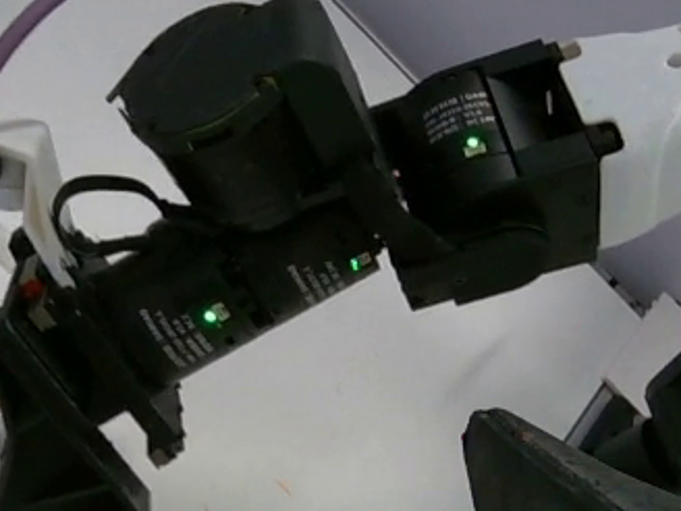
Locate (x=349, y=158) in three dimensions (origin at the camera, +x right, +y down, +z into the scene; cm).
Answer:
(0.2, -3.0, 26.4)

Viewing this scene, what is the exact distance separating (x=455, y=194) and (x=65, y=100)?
364mm

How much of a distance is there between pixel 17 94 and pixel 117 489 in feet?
1.110

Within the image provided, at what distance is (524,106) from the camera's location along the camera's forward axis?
30.0 centimetres

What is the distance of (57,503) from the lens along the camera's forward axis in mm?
299

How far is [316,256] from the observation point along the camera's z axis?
0.292 m

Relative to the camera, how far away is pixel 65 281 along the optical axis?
0.934 ft

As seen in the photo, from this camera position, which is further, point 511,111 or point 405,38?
point 405,38

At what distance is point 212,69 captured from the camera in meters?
0.250

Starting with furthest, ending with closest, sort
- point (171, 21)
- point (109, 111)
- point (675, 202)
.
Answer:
point (171, 21) > point (109, 111) > point (675, 202)

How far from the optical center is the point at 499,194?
0.927 ft

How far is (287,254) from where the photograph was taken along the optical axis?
0.288m

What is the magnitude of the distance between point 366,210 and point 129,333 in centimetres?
9.6

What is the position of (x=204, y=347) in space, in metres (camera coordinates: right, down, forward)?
(-0.051, 0.034, 0.297)

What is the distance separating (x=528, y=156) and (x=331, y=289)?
8.2 centimetres

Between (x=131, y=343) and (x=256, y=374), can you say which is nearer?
(x=131, y=343)

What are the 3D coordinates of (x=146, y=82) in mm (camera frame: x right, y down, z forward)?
(-61, -54, 256)

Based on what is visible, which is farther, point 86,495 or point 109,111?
point 109,111

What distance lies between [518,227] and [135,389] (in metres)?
0.147

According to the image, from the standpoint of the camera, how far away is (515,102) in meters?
0.300

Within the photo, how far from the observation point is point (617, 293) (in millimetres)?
806

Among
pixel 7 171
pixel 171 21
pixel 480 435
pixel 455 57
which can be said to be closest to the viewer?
pixel 480 435

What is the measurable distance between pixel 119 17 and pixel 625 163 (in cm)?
47.1
